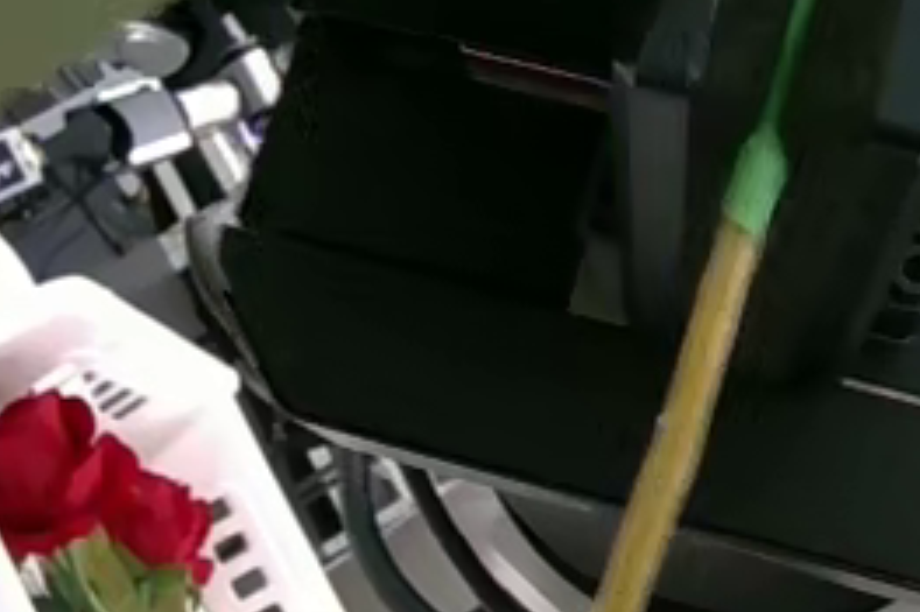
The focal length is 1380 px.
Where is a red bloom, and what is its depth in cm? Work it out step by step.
Location: (36, 470)
Opposite edges: (12, 403), (79, 538)
Size in the image = √((79 - 12)² + (538 - 403)²) = 151 px
Physical size ≈ 7.1 cm
Depth = focal length · physical size / size in the image = 1380 · 7.1 / 151 = 64.9 cm
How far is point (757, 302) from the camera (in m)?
0.133
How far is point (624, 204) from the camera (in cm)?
13.1
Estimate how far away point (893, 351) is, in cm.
14.8
